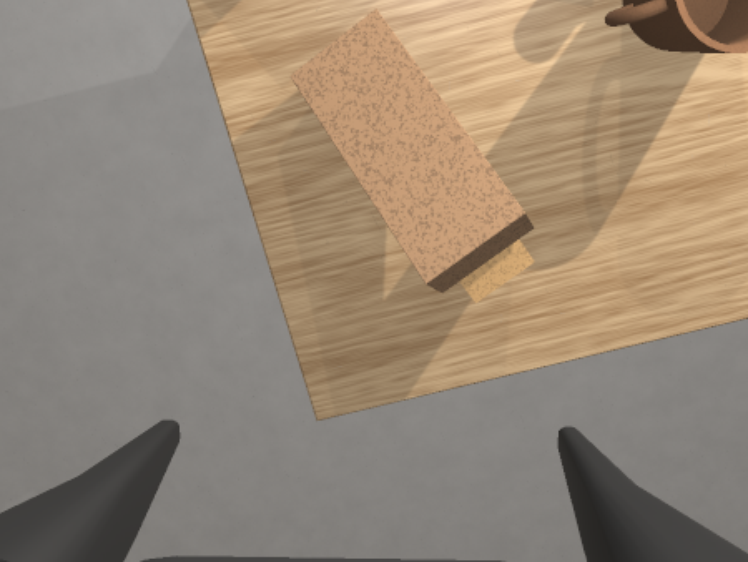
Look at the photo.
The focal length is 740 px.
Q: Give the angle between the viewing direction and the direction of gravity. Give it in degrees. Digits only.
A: 17
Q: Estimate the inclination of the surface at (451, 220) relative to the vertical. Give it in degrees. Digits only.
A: 59
